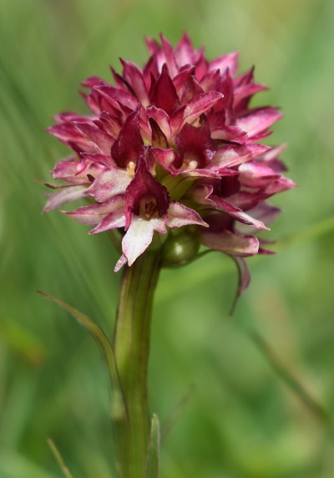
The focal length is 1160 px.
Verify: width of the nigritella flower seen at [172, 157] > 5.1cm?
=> no
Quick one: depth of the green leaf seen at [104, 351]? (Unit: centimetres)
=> roughly 11.0cm
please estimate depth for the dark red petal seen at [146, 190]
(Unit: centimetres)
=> roughly 10.5cm
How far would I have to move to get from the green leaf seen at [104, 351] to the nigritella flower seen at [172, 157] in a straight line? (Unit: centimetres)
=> roughly 2.0cm
